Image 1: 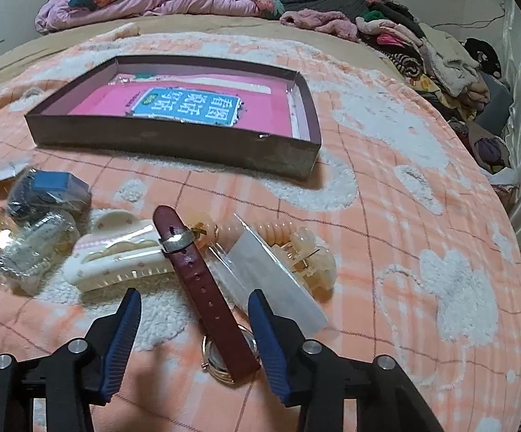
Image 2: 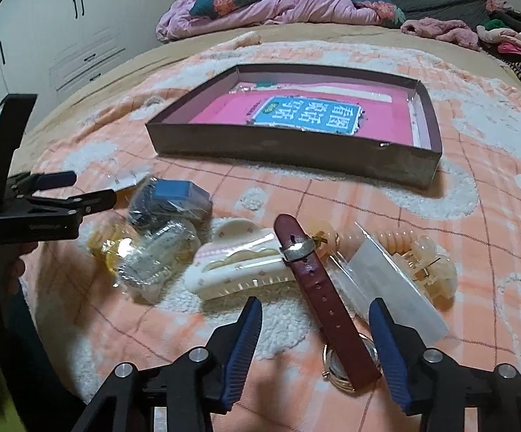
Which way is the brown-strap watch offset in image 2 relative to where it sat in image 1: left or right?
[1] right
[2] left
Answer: [1]
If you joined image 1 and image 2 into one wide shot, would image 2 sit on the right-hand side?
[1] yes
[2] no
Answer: [2]
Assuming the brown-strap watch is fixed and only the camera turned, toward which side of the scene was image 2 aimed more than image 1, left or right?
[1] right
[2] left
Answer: [2]
